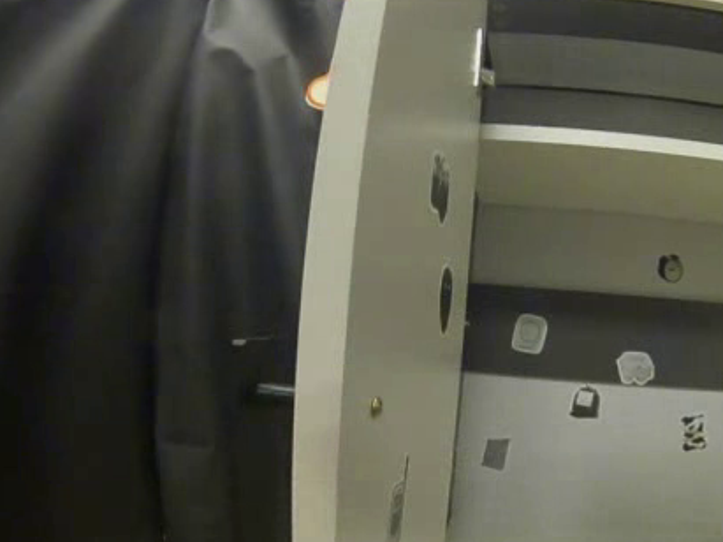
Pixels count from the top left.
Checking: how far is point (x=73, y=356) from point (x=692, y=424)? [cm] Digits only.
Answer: 78.9
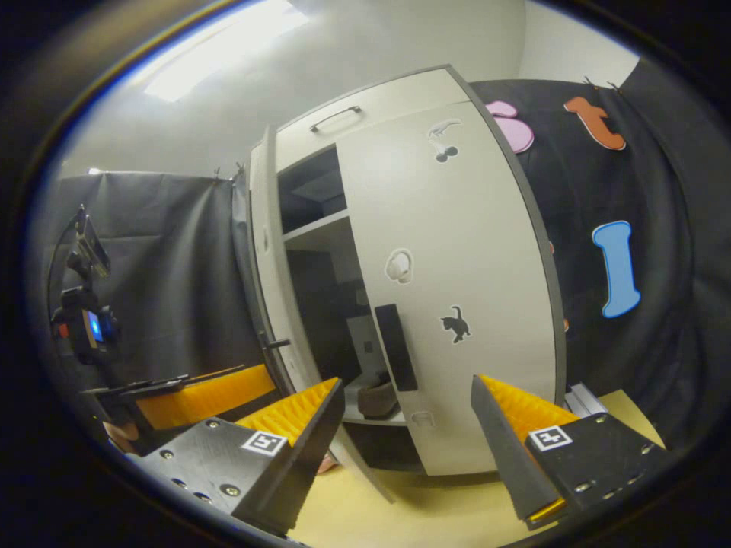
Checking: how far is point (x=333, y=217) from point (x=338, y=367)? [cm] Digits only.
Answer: 44.9
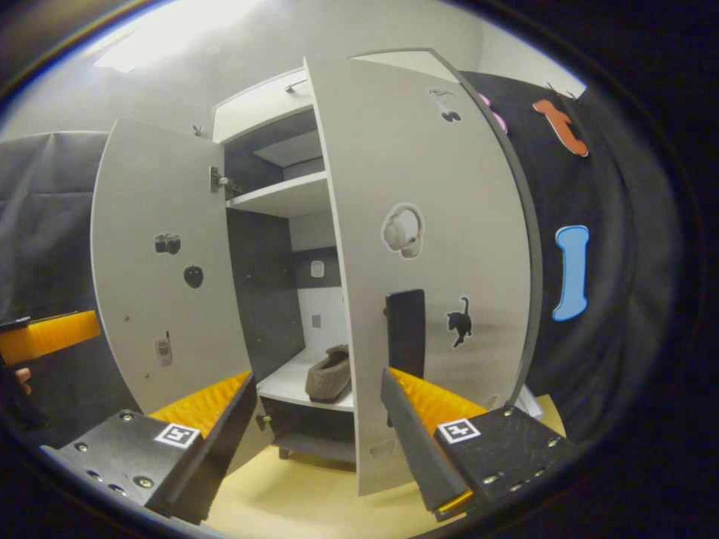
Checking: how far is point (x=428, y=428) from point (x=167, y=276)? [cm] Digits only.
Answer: 37.5
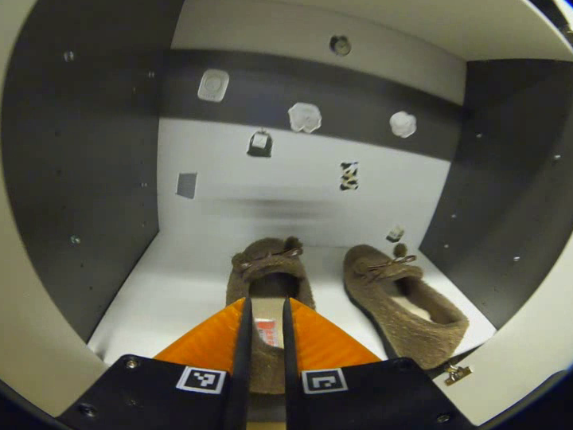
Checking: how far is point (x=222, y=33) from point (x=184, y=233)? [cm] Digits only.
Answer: 36.1
